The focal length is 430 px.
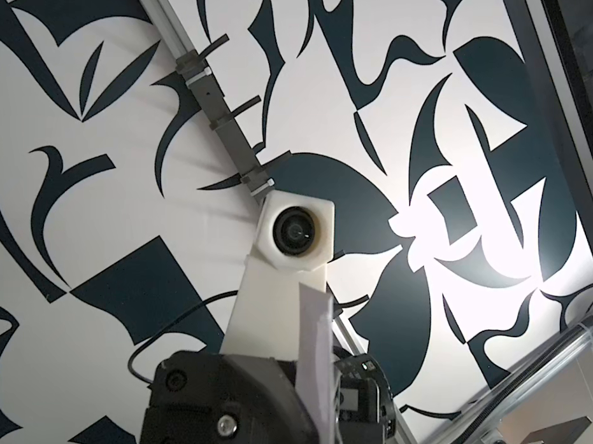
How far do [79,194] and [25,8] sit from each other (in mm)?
216

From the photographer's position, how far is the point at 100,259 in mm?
598

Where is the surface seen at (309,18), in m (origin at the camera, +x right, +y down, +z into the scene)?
(0.021, -0.266, 0.610)

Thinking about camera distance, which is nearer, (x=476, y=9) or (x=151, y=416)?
(x=151, y=416)

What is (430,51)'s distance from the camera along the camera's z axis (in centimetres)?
64.7

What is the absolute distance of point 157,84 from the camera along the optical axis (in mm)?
587

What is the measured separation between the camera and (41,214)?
0.577 meters

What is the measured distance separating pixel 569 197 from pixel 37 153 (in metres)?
0.822

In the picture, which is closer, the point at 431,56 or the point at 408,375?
the point at 431,56

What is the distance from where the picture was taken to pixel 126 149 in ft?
1.932

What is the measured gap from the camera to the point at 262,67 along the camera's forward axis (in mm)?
606

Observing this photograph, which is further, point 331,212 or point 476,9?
point 476,9

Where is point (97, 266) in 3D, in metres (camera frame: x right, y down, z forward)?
(-0.269, 0.059, 0.598)

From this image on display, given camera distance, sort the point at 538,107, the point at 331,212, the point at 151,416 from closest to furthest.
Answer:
the point at 151,416, the point at 331,212, the point at 538,107

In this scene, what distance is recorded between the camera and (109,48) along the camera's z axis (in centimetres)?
57.2

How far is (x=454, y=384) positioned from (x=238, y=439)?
68.3cm

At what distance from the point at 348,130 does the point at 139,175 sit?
0.300 metres

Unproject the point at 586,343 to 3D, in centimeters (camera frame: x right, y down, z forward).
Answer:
(52.7, 20.8, 73.5)

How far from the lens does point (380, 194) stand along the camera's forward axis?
65.8 cm

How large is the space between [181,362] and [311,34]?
542mm

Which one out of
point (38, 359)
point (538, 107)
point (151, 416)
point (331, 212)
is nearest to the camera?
point (151, 416)

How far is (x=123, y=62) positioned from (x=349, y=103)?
31.0 centimetres

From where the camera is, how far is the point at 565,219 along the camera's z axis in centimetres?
72.7
